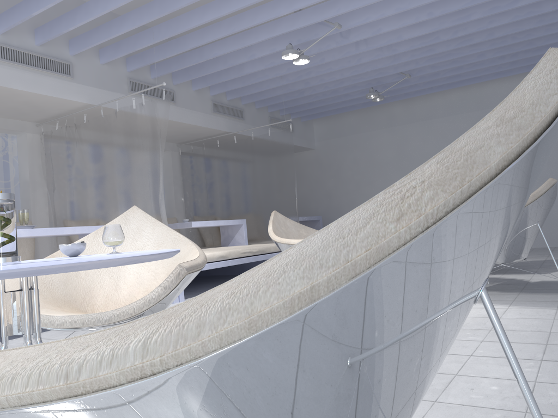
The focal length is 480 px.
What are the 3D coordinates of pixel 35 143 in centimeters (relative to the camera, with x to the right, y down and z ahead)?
(-274, -74, 542)

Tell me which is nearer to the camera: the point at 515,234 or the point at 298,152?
the point at 515,234

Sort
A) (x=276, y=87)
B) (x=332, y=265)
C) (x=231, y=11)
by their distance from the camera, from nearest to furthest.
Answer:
(x=332, y=265) < (x=231, y=11) < (x=276, y=87)

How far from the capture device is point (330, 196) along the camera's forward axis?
28.8 feet

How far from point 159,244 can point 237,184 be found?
4.34 m

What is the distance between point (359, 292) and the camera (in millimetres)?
379

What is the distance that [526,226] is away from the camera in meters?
3.17

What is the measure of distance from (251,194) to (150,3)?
2.97 metres

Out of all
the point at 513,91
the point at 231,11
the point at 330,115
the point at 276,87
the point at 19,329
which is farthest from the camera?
the point at 330,115

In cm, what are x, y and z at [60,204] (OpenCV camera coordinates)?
(-235, -5, 518)

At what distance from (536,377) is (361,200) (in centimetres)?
690

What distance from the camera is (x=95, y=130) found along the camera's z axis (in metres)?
4.86

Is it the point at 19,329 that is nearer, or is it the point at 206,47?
the point at 19,329

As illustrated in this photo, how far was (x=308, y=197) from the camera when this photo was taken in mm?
9028

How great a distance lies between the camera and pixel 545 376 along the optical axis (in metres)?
1.62

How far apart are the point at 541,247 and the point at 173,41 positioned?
18.6 feet

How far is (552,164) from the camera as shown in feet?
22.6

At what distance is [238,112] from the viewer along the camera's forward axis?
7009 millimetres

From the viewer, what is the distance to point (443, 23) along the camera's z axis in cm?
486

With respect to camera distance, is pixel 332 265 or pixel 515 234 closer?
pixel 332 265

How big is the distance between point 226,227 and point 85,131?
237 centimetres

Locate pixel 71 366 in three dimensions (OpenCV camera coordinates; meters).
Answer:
(-0.16, 0.12, 0.36)

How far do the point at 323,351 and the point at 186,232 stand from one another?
23.2ft
